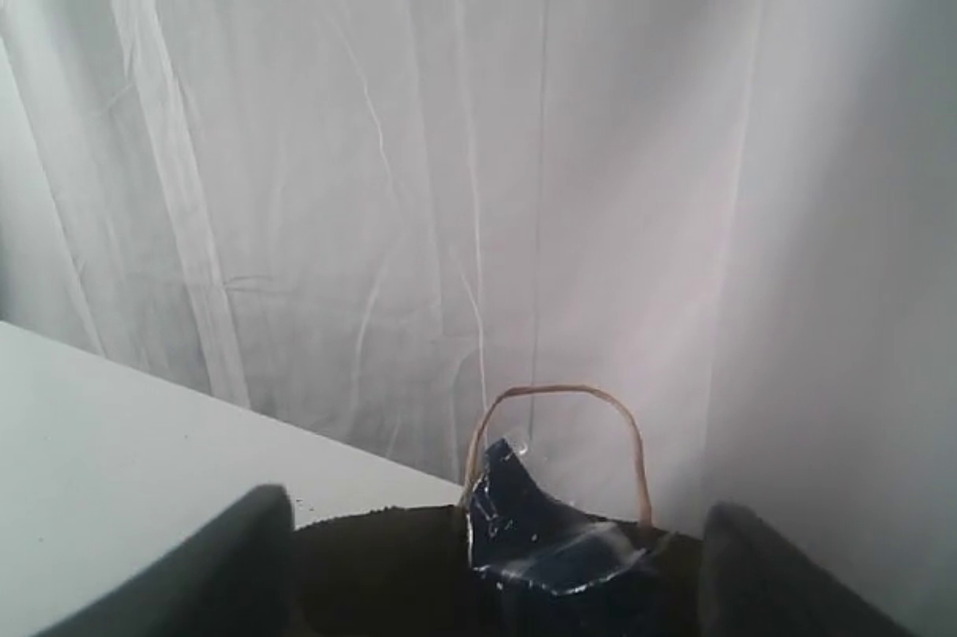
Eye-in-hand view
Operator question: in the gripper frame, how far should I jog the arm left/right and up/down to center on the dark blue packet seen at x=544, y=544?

Right by 0.6 inches, then down by 3.2 inches.

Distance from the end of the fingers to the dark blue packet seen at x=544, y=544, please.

Roughly 5.7 inches.

